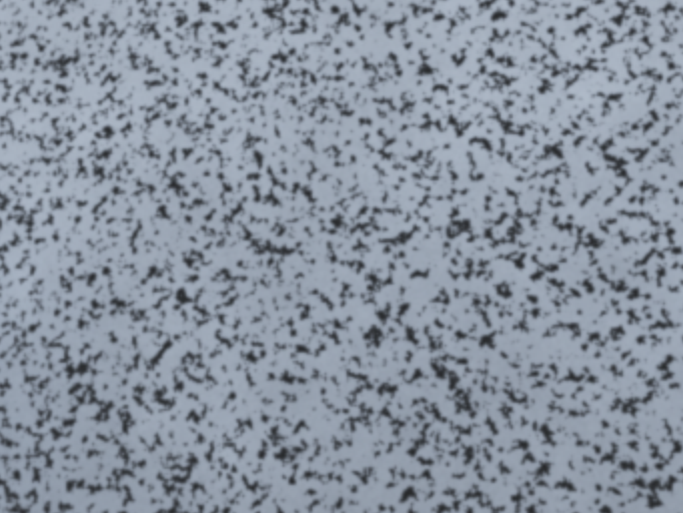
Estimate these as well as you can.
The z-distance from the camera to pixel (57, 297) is 19.2 cm.
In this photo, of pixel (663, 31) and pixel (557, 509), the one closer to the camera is pixel (557, 509).
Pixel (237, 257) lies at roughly 18.8 cm from the camera.
